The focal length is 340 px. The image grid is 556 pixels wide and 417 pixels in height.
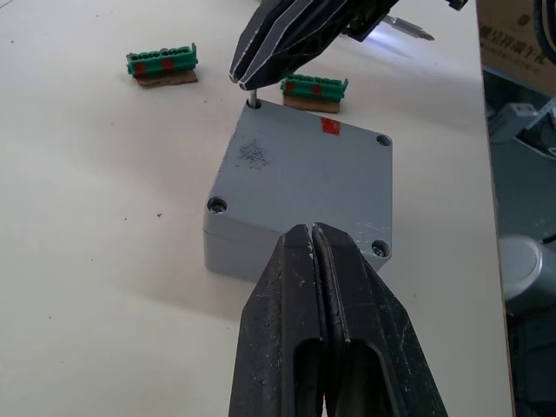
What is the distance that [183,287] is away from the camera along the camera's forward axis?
169 millimetres

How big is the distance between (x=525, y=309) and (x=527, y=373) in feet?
0.227

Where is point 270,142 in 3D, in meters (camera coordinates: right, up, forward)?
(-0.004, 0.029, 0.155)

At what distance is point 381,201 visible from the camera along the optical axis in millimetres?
148

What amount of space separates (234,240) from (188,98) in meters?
0.139

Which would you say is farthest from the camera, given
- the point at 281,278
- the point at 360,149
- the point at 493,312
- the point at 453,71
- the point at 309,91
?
the point at 453,71

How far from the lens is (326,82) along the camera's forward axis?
0.824ft

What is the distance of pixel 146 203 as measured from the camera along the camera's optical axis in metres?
0.189

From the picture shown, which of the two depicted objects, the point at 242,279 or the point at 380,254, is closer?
the point at 380,254

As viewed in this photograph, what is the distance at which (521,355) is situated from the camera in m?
0.308

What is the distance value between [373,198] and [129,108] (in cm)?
17.2

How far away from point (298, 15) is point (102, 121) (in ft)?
0.483

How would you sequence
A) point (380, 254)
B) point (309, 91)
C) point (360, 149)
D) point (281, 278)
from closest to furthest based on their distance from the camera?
1. point (281, 278)
2. point (380, 254)
3. point (360, 149)
4. point (309, 91)

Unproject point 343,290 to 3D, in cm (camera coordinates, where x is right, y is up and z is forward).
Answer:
(1.2, -1.6, 6.5)

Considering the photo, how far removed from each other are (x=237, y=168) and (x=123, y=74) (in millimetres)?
159

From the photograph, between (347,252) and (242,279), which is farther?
(242,279)

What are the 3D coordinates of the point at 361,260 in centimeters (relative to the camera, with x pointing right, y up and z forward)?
(1.8, -1.1, 7.3)

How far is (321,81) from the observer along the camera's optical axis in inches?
9.89

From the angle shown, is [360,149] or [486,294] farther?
[486,294]

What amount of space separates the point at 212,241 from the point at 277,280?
82mm

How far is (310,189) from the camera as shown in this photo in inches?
5.71

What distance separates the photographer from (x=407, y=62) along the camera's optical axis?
12.61 inches

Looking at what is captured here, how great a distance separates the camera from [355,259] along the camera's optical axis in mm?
73
